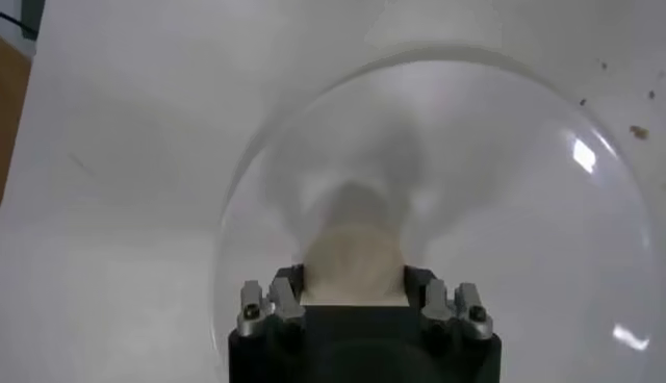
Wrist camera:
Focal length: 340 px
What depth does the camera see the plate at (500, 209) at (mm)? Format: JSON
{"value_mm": 256}
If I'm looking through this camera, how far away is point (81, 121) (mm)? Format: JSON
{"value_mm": 242}
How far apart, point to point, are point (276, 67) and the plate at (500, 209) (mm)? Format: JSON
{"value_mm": 197}
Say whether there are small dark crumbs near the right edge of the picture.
Yes, there are.
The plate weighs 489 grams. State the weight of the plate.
The plate weighs 489 grams.
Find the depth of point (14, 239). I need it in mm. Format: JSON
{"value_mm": 245}
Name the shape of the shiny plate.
Round
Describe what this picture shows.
A black gripper with metal parts holds a pale beige, rounded object over a shiny, round plate on a white surface, with a few crumbs off to the right.
